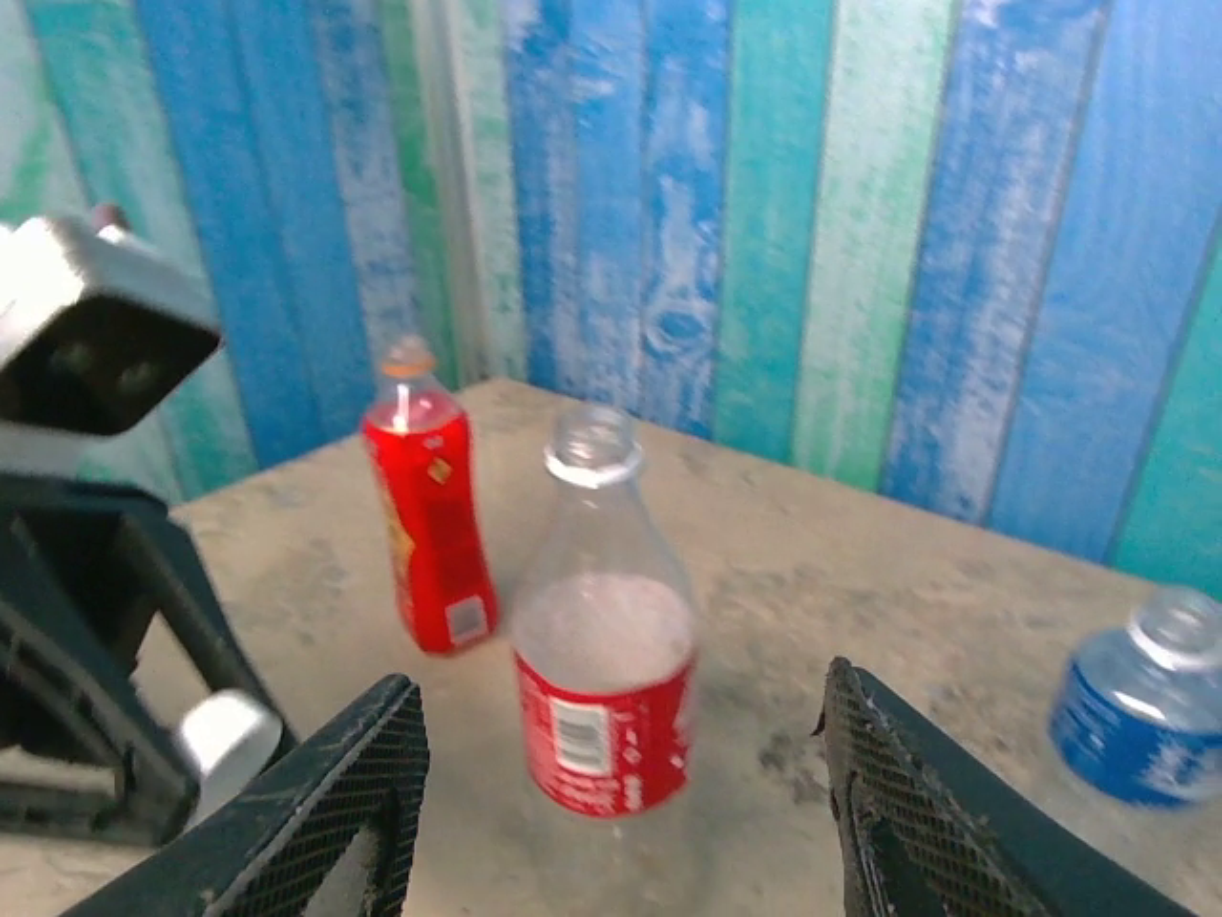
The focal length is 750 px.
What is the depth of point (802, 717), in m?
0.46
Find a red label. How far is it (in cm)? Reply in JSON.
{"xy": [604, 753], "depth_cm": 26.6}
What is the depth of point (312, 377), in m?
0.85
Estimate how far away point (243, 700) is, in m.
0.17
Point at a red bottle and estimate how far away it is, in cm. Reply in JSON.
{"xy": [417, 428], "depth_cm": 44.1}
